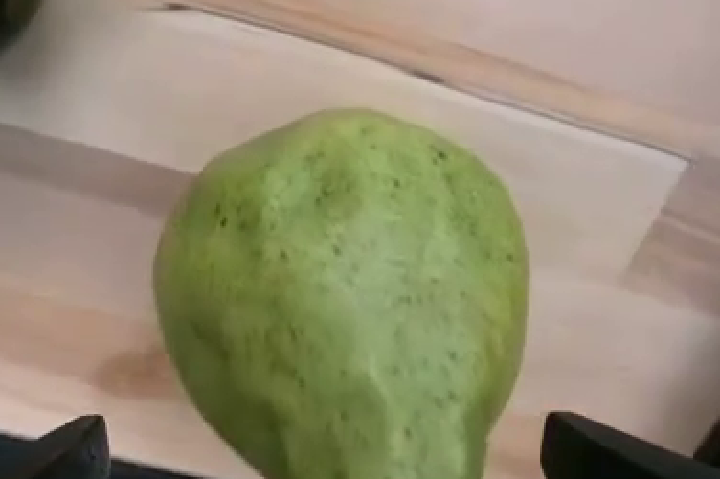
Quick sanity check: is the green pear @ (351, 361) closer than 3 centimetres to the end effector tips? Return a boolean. true
